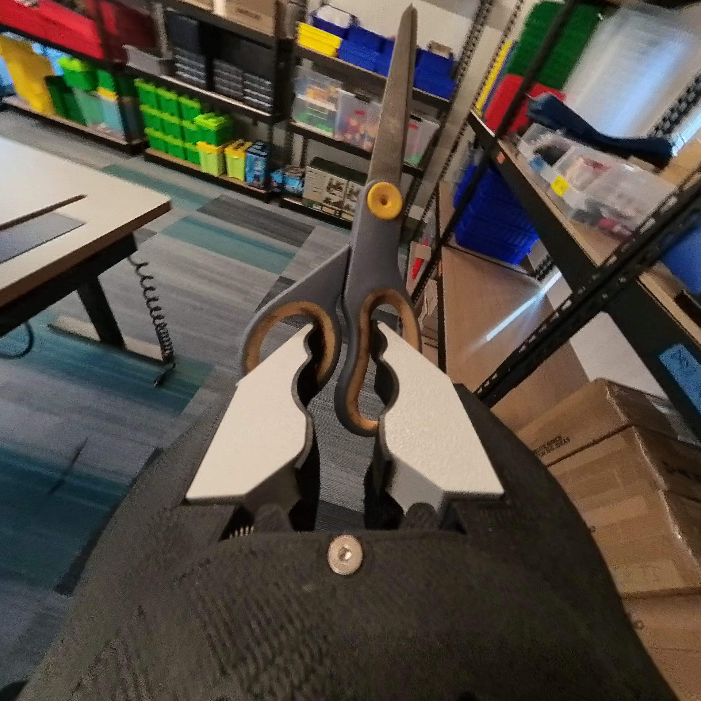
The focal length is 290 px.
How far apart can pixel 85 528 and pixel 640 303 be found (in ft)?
5.017

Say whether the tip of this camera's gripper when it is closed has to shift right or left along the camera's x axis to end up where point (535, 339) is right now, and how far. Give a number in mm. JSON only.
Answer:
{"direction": "right", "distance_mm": 366}

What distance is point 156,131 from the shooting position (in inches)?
105.74

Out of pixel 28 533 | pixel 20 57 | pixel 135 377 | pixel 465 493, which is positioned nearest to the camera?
pixel 465 493

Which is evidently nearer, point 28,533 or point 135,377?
point 28,533

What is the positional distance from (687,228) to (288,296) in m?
0.519

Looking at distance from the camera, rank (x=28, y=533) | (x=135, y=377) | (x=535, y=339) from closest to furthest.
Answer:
(x=535, y=339) < (x=28, y=533) < (x=135, y=377)

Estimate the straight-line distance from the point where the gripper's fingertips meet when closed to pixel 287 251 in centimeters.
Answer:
243.5

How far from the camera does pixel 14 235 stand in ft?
2.253

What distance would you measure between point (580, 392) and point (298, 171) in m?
3.131

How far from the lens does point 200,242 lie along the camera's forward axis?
7.121 ft

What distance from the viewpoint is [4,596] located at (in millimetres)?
831

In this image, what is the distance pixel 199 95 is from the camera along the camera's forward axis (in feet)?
7.790

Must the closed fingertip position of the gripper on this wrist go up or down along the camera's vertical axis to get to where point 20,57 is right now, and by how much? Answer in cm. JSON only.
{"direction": "up", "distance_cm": 252.5}

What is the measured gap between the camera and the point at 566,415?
1.993 feet

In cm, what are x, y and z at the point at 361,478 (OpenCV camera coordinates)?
(5.0, 57.2, 131.9)

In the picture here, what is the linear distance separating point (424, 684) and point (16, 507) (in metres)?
1.509

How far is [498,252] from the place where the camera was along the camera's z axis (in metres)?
1.702

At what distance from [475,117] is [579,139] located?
1.231m

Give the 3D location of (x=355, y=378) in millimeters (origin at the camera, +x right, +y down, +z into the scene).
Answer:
(2, 13, 133)

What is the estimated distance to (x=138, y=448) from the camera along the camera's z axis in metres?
1.164

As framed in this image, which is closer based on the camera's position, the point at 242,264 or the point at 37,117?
the point at 242,264

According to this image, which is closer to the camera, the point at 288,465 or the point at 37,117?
the point at 288,465

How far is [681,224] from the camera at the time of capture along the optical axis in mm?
373

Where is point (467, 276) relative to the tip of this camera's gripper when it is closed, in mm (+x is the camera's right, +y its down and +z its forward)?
(598, -363, 1342)

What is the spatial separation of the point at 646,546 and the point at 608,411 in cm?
21.0

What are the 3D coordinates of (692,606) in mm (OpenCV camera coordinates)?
(400, 300, 344)
